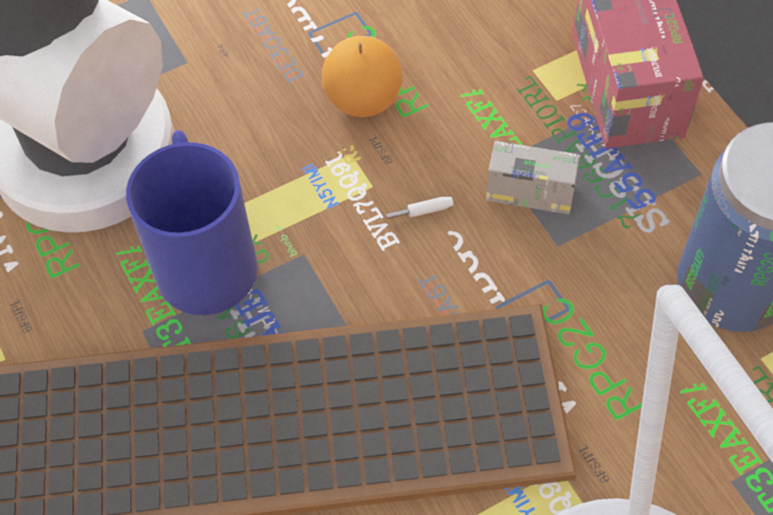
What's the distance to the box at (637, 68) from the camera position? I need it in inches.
~36.0 inches
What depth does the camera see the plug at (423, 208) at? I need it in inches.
~36.8 inches
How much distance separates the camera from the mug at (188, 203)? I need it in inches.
~35.7 inches
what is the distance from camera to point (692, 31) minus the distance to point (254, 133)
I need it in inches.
~41.1 inches
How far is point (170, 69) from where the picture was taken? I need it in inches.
~40.2 inches
